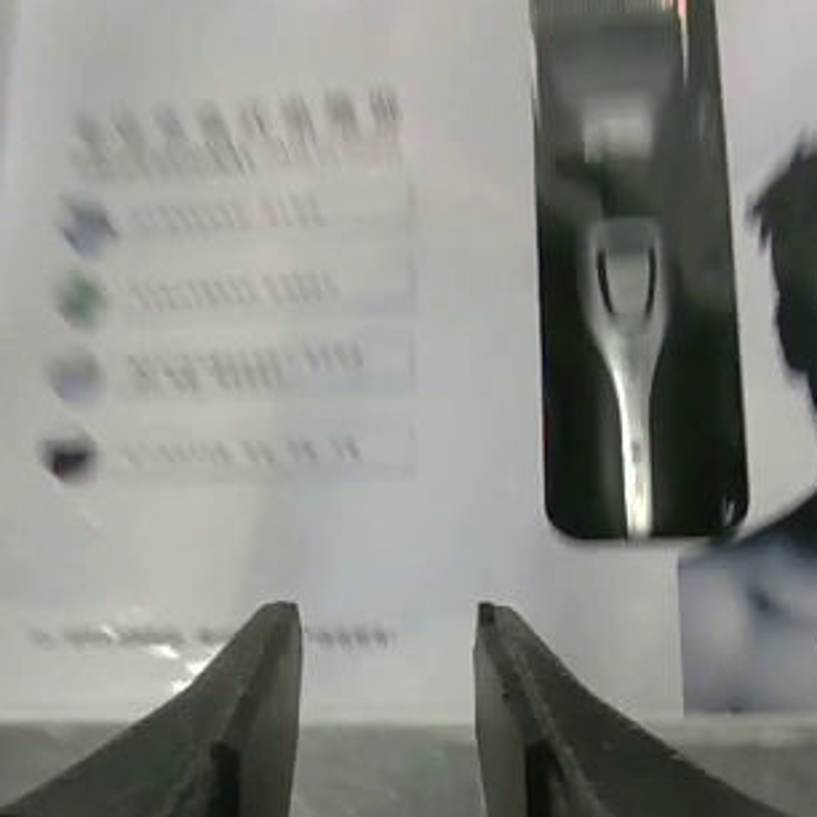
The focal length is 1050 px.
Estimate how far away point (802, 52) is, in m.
0.249
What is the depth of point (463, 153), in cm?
25.6
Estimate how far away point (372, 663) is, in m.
0.235
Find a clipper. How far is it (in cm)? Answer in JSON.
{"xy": [628, 89], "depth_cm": 25.5}
